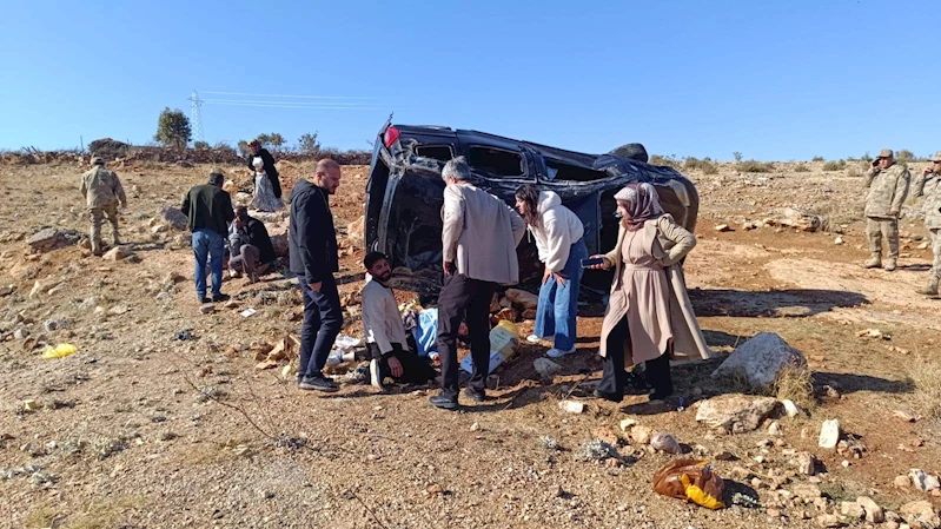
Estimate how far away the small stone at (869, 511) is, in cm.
302.9
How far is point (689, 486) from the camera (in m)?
3.230
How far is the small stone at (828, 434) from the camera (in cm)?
377.3
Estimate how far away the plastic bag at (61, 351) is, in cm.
633.6
